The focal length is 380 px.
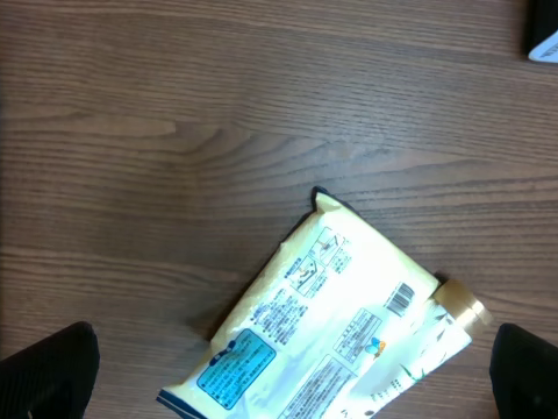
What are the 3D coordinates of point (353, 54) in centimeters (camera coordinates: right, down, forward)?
(6.5, -13.5, 32.6)

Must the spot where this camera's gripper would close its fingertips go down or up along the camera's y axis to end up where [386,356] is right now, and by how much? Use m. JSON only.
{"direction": "down", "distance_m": 0.088}

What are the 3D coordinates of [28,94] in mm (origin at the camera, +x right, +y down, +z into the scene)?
(-213, -98, 324)

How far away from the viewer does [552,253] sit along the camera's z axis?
344 mm

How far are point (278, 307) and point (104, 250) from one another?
0.16 m

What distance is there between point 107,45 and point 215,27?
93 millimetres

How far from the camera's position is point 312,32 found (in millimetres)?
324

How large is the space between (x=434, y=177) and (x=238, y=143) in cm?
17.7

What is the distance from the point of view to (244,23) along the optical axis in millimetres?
322

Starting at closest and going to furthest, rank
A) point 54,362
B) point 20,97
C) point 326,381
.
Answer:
1. point 54,362
2. point 326,381
3. point 20,97

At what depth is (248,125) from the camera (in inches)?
12.97

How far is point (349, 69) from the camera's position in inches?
12.87

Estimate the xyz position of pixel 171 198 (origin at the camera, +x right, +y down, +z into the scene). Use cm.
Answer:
(-9.4, -1.0, 33.4)

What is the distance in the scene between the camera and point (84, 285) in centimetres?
33.9

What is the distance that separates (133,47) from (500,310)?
40.7cm

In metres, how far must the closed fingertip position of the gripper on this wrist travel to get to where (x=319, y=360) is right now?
0.22

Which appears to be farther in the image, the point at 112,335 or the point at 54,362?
the point at 112,335

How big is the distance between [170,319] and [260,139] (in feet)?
0.59

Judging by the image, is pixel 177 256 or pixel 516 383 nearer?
pixel 516 383

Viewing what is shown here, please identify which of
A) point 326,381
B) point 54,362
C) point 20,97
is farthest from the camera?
point 20,97

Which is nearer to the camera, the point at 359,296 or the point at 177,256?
the point at 359,296

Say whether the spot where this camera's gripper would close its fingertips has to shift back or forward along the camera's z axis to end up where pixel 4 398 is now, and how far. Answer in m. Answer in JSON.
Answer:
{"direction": "back", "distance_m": 0.031}

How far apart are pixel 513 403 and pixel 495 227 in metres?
0.30

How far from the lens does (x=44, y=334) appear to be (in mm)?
342

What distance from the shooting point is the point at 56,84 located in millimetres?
324

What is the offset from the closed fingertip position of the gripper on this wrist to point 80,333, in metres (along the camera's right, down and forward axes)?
(-0.047, -0.005, -0.008)

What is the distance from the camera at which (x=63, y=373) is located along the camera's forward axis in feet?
0.26
